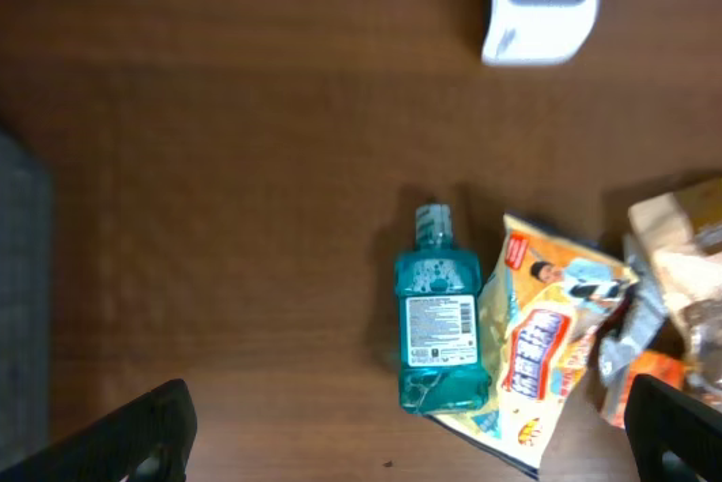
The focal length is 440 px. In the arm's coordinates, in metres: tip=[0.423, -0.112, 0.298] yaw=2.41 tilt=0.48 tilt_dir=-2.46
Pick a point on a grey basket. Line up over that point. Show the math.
Grey basket: pixel (14, 195)
Spot straight below the gripper: (383, 288)
Gap right in the image ≈ -0.265 m
Gap up in the image ≈ 0.070 m
Image right, in the arm's axes = (cos(yaw), sin(yaw)) = (cos(2.41), sin(2.41)) = (-0.744, 0.668)
Image up, in the arm's axes = (-sin(yaw), cos(yaw)) = (-0.668, -0.744)
Move = gap right × image right + gap up × image up = -0.265 × (-0.744, 0.668) + 0.070 × (-0.668, -0.744) = (0.150, -0.229) m
Goal = tip + move = (0.423, -0.112) + (0.150, -0.229) = (0.573, -0.341) m
Length of the move = √(0.150² + (-0.229)²) = 0.274 m
Lined up before the move (within 0.02 m)? 0.274 ≥ 0.02, so no
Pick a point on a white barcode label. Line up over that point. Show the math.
White barcode label: pixel (441, 315)
Spot straight below the gripper: (383, 288)
Gap right in the image ≈ 0.047 m
Gap up in the image ≈ -0.020 m
Image right, in the arm's axes = (cos(yaw), sin(yaw)) = (cos(2.41), sin(2.41)) = (-0.744, 0.668)
Image up, in the arm's axes = (-sin(yaw), cos(yaw)) = (-0.668, -0.744)
Move = gap right × image right + gap up × image up = 0.047 × (-0.744, 0.668) + (-0.020) × (-0.668, -0.744) = (-0.022, 0.046) m
Goal = tip + move = (0.423, -0.112) + (-0.022, 0.046) = (0.401, -0.066) m
Length of the move = √((-0.022)² + 0.046²) = 0.051 m
Lined up before the move (within 0.02 m)? 0.051 ≥ 0.02, so no
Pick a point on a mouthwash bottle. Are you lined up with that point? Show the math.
Mouthwash bottle: pixel (443, 373)
Spot straight below the gripper: (383, 288)
Gap right in the image ≈ 0.049 m
Gap up in the image ≈ -0.067 m
Image right, in the arm's axes = (cos(yaw), sin(yaw)) = (cos(2.41), sin(2.41)) = (-0.744, 0.668)
Image up, in the arm's axes = (-sin(yaw), cos(yaw)) = (-0.668, -0.744)
Move = gap right × image right + gap up × image up = 0.049 × (-0.744, 0.668) + (-0.067) × (-0.668, -0.744) = (0.008, 0.083) m
Goal = tip + move = (0.423, -0.112) + (0.008, 0.083) = (0.431, -0.029) m
Length of the move = √(0.008² + 0.083²) = 0.083 m
Lined up (within 0.02 m)? 0.083 ≥ 0.02, so no
